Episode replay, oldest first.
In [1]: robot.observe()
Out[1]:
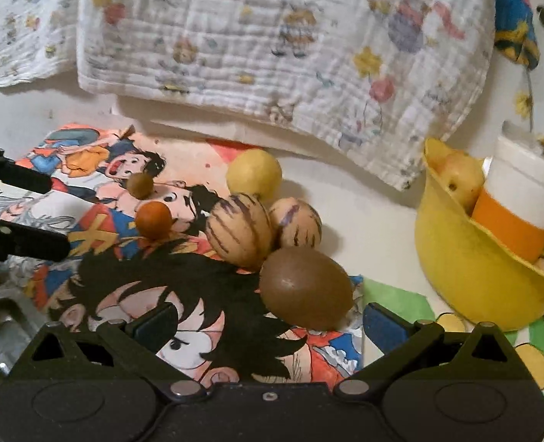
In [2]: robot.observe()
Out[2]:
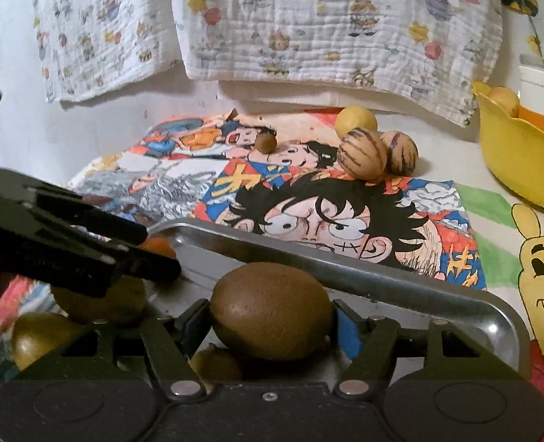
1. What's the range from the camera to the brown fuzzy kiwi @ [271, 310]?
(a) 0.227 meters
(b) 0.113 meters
b
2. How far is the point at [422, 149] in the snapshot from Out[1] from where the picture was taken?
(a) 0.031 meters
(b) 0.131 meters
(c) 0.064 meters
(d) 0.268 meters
d
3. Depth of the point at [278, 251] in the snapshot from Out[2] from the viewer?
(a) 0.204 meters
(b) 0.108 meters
a
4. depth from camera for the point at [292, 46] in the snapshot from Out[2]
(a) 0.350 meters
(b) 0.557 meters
a
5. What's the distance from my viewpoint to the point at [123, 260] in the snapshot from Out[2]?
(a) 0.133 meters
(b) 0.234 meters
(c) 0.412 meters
a
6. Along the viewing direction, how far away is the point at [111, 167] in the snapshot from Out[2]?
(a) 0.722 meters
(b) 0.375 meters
b
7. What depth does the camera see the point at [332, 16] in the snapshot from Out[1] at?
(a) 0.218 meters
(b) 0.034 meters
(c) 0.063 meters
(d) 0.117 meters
a
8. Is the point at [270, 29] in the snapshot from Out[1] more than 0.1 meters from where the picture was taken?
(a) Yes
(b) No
a
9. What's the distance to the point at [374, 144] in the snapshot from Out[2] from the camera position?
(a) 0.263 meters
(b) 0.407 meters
a
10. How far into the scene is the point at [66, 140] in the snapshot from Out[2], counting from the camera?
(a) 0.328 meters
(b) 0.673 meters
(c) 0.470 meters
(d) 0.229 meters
b
